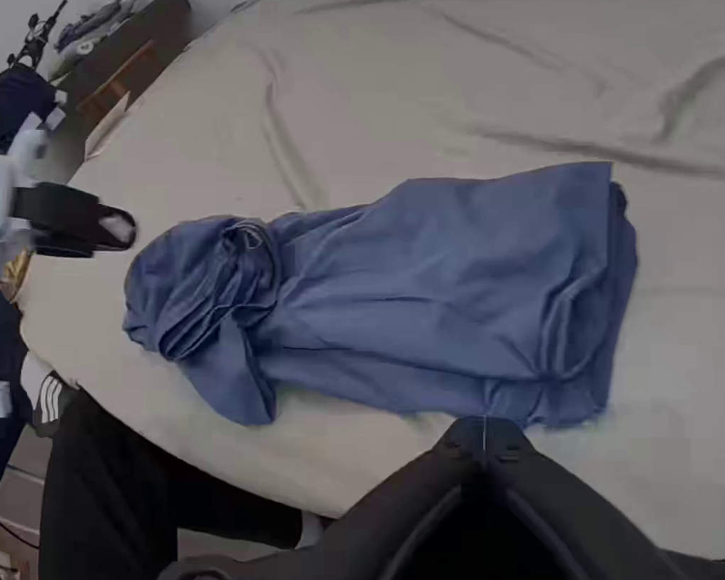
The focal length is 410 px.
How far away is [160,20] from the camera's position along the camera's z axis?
1.44m

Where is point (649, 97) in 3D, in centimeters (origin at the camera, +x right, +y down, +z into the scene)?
(25.8, -18.3, 28.1)

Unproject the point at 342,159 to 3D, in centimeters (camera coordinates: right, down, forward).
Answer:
(-2.4, -13.4, 41.2)

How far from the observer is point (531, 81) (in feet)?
1.18

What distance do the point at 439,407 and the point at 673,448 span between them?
5.19 inches

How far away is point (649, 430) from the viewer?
168 mm

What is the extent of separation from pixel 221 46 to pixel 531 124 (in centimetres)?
107.6

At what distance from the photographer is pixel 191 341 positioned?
29.7 centimetres

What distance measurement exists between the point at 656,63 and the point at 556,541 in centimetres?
46.2

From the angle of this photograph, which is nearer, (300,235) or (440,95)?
(300,235)

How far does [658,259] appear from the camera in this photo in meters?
0.21

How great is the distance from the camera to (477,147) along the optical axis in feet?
1.10

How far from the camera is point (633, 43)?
13.10 inches

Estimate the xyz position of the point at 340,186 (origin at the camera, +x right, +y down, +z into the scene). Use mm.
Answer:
(-23, -98, 386)

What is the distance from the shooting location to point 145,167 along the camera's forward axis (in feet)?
2.32

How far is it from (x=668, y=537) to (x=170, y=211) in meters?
0.63

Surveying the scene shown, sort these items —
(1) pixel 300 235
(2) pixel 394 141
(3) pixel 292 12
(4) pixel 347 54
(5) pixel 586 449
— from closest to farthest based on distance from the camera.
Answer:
(5) pixel 586 449, (1) pixel 300 235, (2) pixel 394 141, (4) pixel 347 54, (3) pixel 292 12

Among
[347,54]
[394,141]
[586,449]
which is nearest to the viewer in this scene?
[586,449]

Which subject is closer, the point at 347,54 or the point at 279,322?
the point at 279,322

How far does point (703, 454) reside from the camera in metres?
0.15

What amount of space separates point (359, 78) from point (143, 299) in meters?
0.39

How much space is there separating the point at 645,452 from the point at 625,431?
0.02m
